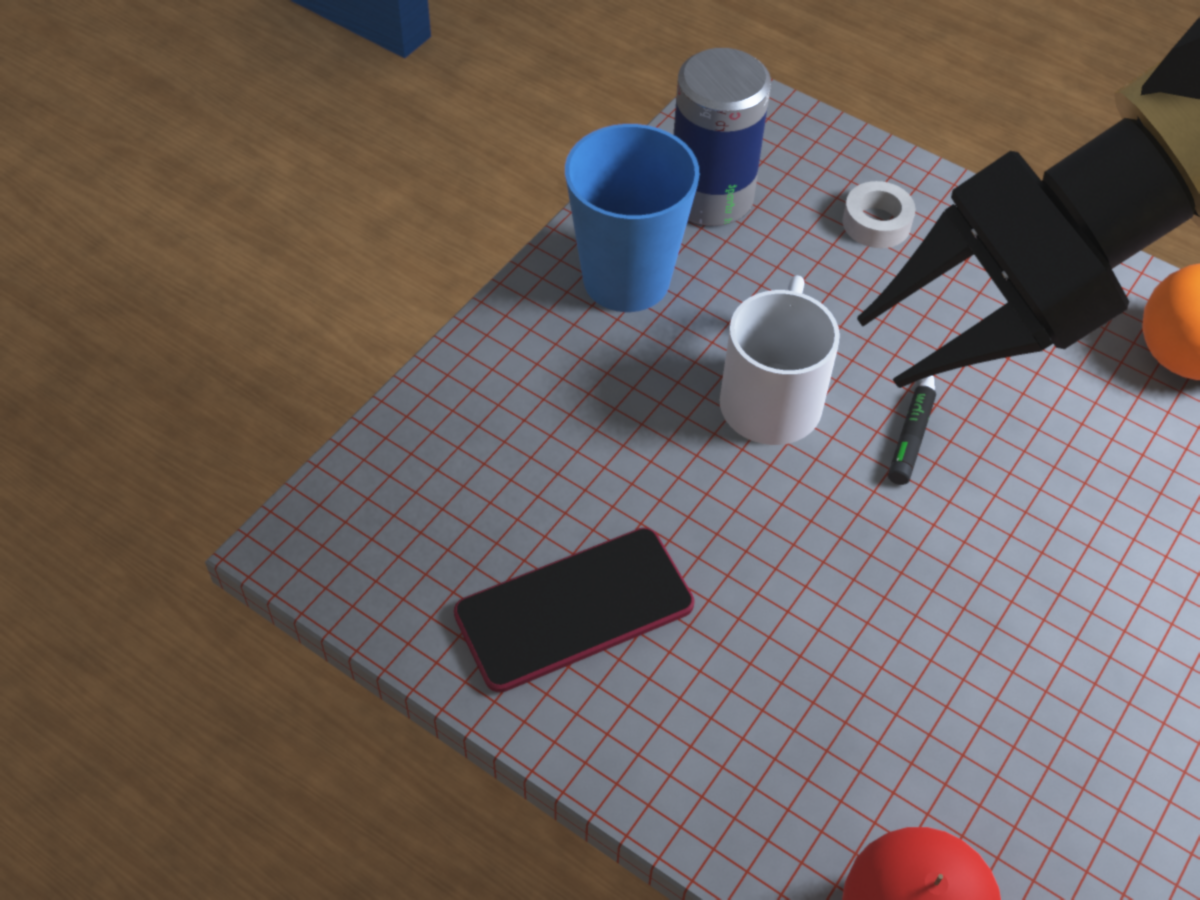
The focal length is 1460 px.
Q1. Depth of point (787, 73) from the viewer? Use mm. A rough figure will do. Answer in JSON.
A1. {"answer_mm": 2343}

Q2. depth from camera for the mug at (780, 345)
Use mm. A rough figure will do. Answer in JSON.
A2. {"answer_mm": 1019}

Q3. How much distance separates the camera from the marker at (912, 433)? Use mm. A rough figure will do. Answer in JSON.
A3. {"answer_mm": 988}

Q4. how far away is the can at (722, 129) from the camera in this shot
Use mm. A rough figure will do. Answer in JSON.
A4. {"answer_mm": 1033}

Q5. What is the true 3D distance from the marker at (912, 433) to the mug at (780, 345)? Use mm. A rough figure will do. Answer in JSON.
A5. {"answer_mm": 110}

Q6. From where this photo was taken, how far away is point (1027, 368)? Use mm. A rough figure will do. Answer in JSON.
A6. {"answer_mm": 1043}

